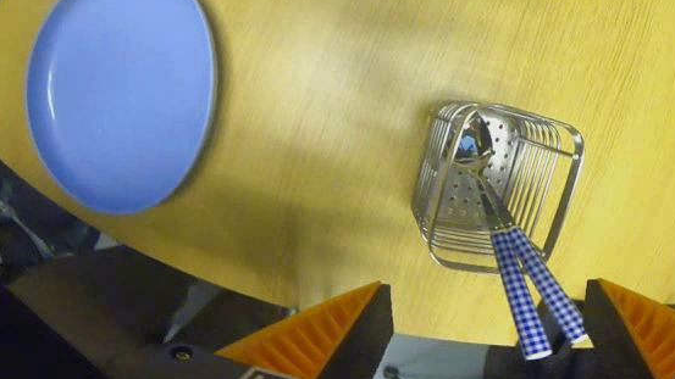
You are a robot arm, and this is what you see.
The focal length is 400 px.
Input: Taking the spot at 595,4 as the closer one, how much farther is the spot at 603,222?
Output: ~0.057 m
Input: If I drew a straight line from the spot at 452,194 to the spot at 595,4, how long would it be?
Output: ~0.227 m
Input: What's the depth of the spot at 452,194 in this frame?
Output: ~0.304 m
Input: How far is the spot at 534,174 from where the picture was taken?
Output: ~0.294 m
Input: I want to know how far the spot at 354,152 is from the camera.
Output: ~0.301 m
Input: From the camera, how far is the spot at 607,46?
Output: ~0.260 m
